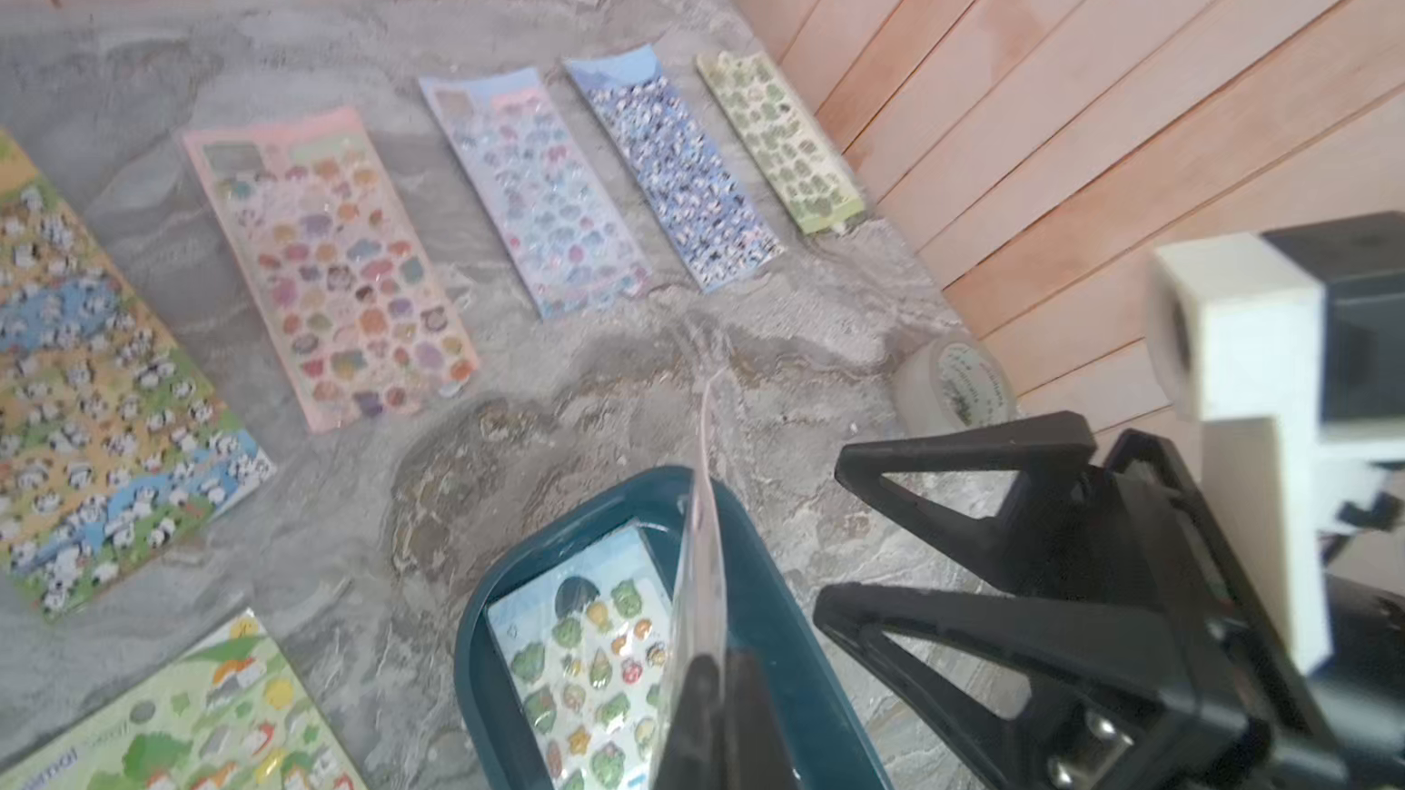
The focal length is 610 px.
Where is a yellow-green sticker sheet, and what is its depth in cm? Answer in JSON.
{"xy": [808, 176], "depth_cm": 57.5}
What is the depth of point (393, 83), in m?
0.425
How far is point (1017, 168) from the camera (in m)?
0.574
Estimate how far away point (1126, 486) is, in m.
0.183
